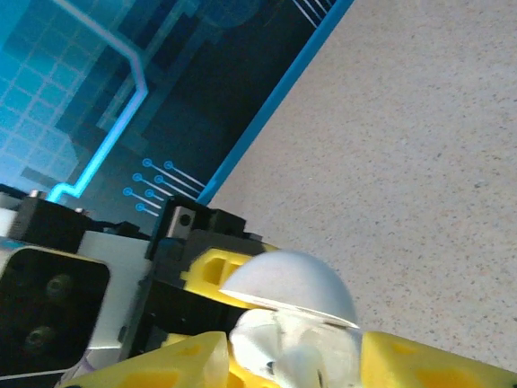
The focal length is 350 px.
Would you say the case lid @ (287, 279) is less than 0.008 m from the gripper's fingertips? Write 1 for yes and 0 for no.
0
